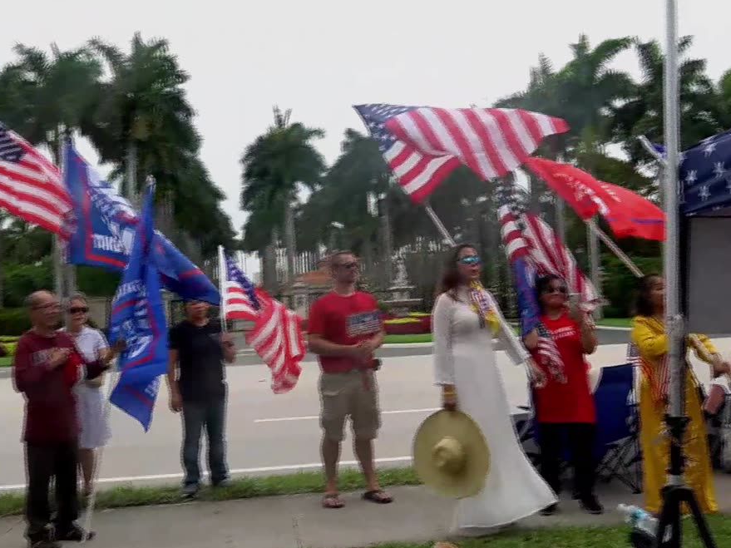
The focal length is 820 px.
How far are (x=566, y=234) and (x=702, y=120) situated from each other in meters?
9.11

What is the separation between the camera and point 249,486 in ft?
22.2

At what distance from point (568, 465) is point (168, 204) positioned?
40.7 m

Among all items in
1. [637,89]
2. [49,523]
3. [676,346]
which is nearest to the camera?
[676,346]

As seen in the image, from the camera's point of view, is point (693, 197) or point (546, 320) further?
point (546, 320)

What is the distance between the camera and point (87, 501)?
6368 mm

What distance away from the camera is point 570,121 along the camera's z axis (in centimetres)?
3922

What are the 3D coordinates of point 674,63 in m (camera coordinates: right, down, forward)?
(1.41, -0.96, 3.72)

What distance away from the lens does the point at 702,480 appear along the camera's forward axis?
18.3 ft

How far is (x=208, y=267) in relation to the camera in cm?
6035

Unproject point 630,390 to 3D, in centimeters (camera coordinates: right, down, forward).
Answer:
(204, 90, 627)

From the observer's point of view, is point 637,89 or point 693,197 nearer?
point 693,197

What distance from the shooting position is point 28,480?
5352mm

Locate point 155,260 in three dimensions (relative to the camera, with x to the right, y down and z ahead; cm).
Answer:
(-154, -10, 604)

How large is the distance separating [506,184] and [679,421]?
11.3ft

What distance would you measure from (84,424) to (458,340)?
2875 millimetres

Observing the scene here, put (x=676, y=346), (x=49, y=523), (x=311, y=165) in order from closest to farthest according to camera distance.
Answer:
(x=676, y=346) → (x=49, y=523) → (x=311, y=165)

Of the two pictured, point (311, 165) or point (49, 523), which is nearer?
point (49, 523)

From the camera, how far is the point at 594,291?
668 centimetres

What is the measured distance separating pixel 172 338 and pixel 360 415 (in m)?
1.68

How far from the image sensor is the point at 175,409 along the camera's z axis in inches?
256

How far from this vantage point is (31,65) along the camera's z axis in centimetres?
3995

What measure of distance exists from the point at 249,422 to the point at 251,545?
246 inches
